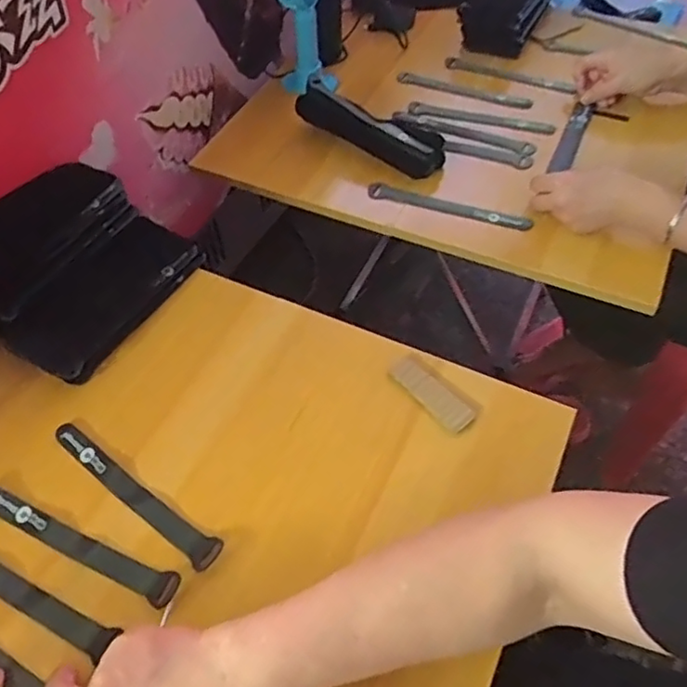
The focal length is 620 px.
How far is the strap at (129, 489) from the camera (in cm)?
51.8
